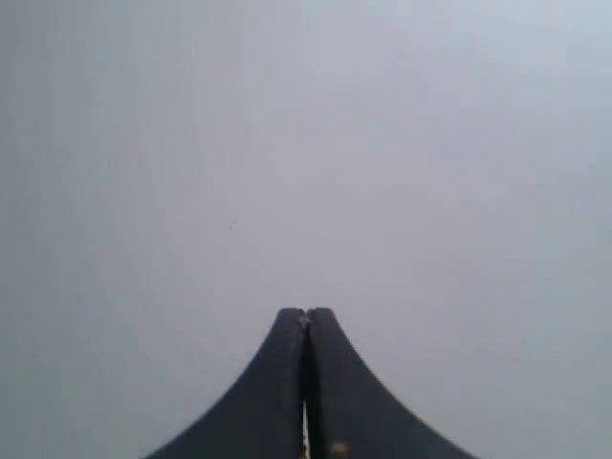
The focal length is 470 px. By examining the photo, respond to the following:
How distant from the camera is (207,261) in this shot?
46.9cm

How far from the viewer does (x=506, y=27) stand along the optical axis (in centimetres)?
45.5

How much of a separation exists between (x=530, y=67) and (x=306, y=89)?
0.21m

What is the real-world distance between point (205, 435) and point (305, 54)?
439 mm

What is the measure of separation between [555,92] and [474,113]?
0.251ft

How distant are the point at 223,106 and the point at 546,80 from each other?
1.024 ft

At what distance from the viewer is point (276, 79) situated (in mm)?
466

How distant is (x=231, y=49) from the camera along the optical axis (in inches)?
18.39

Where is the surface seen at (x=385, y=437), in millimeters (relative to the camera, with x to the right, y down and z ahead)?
(11, 31, 66)

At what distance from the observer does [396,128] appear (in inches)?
18.16

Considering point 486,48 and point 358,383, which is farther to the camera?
point 486,48

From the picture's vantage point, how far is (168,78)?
1.544 feet

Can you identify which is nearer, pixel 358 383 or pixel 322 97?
pixel 358 383

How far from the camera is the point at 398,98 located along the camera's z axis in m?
0.46

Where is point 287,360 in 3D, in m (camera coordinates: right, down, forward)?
(-0.003, 0.028, 0.089)

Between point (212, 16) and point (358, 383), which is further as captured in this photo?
point (212, 16)

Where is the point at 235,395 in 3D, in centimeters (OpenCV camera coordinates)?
(-1.1, 3.0, 7.8)

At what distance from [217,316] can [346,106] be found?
244 mm

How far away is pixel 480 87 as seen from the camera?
457mm

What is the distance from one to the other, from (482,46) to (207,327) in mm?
382

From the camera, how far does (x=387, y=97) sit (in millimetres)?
461
